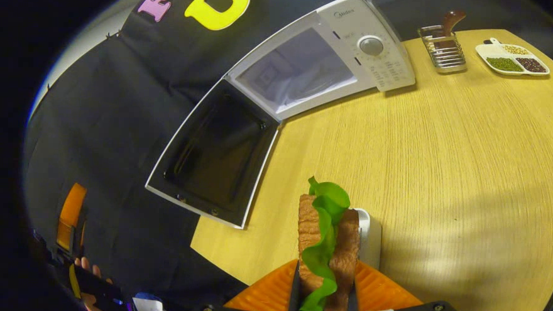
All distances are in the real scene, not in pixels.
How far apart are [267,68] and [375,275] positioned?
1.661 ft

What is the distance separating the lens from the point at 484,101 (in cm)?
17.8

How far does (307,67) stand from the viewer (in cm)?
43.8

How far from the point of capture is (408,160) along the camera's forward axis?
24.3cm

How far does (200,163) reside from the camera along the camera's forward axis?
0.405m

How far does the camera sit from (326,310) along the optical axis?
0.082m

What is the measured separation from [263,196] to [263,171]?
83 mm

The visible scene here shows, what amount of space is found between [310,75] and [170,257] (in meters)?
1.208

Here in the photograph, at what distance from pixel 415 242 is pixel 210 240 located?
1.810ft

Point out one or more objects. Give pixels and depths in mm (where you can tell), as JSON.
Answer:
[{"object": "table", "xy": [470, 154], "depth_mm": 170}, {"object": "open door", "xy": [213, 157], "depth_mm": 431}, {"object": "wire utensil rack", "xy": [444, 48]}, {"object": "microwave", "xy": [326, 53], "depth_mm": 387}]

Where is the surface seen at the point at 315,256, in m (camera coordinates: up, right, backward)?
(-0.065, 0.020, -0.099)

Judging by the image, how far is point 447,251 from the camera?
0.440 feet

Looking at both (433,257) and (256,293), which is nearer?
(256,293)

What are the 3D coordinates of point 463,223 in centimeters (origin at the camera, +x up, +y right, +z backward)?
(-8.2, 20.3, -13.7)

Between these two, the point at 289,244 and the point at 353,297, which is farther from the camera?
the point at 289,244

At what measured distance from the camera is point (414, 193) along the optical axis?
0.687 ft

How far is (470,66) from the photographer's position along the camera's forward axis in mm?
223

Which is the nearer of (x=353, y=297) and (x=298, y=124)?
(x=353, y=297)
